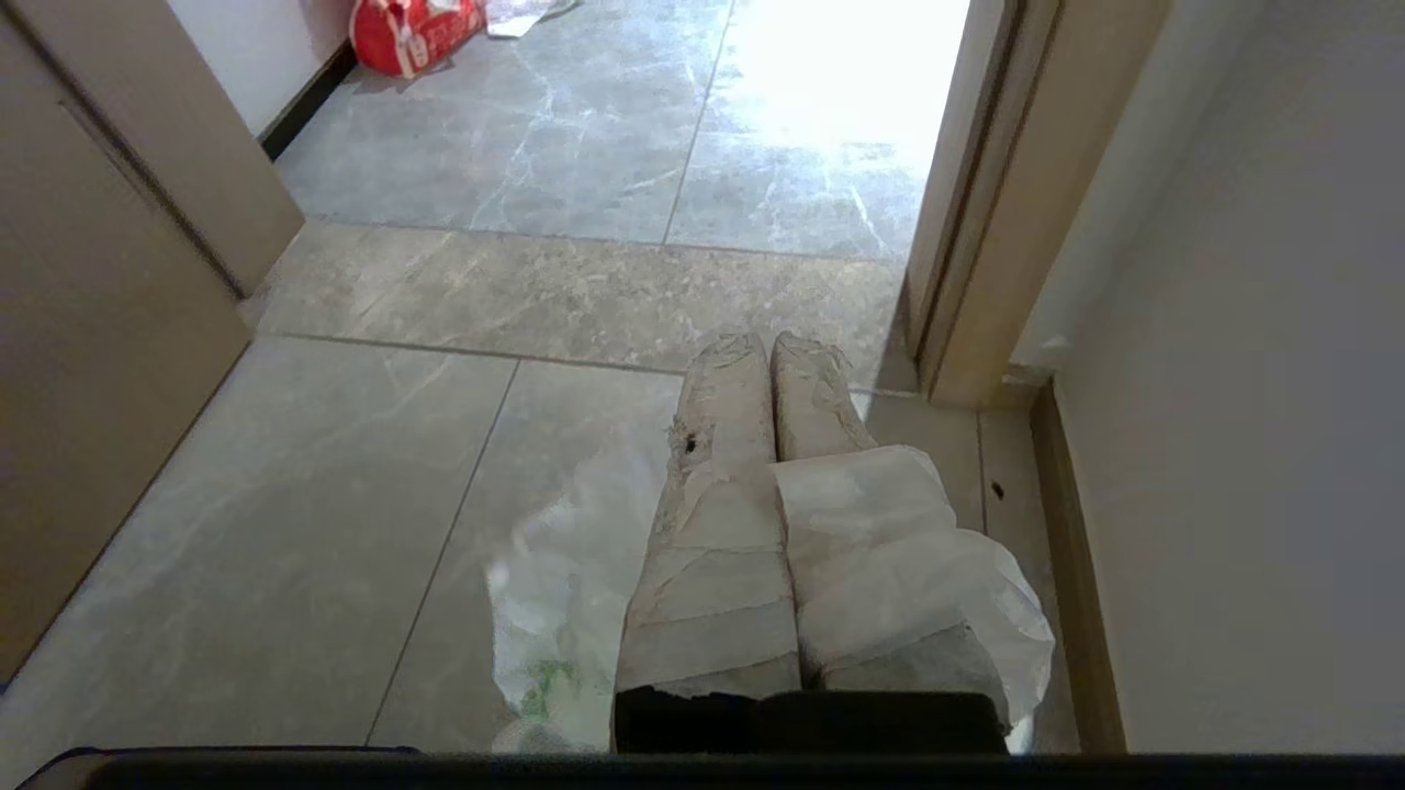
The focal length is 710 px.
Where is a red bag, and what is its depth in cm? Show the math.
Position in the image: (407, 31)
Edges: (350, 38), (465, 38)
Apparent size = 465 - 350 = 115 px
True size ~ 21.9 cm
Distance from the camera = focal length * true size / apparent size = 710 * 21.9 / 115 = 135.2 cm
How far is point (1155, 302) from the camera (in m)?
0.616
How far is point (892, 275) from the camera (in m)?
1.037
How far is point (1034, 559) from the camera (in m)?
0.775
